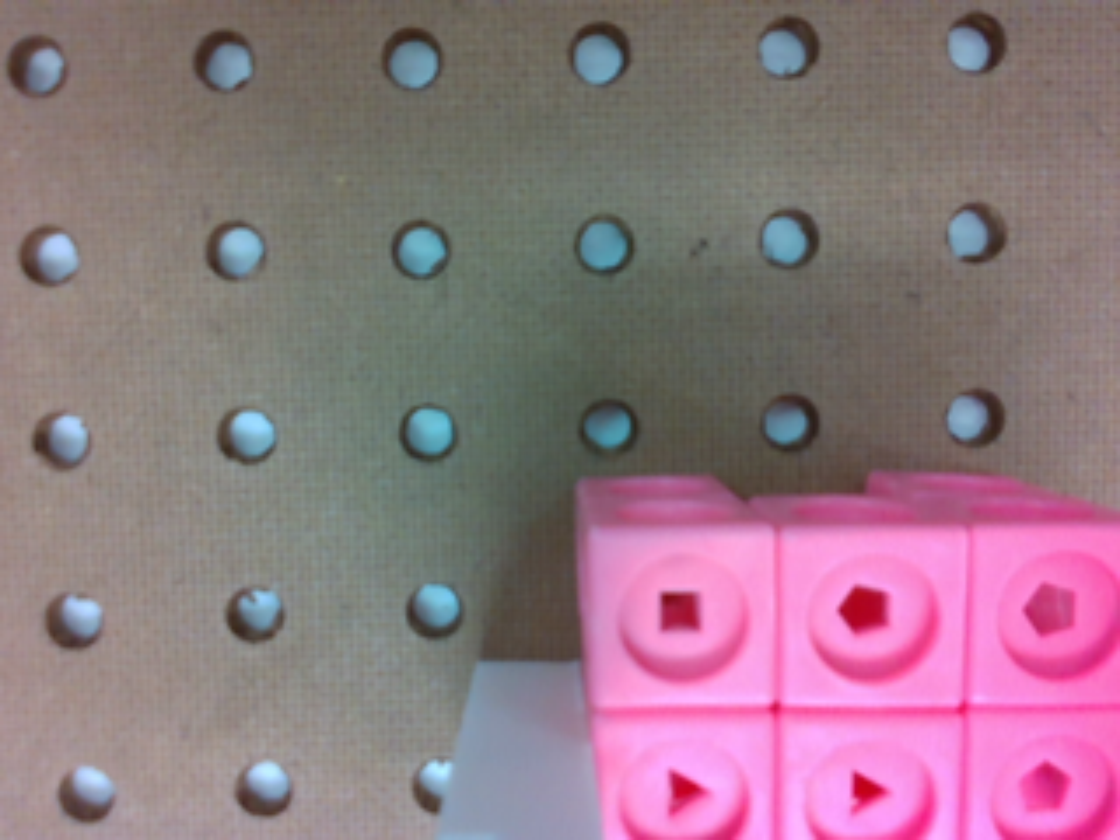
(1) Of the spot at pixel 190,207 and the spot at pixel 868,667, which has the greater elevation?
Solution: spot at pixel 868,667
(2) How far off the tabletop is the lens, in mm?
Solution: 148
